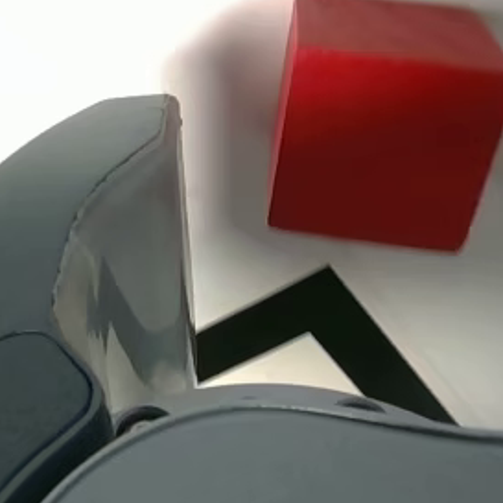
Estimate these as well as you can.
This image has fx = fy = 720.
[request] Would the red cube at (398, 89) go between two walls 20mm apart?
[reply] no
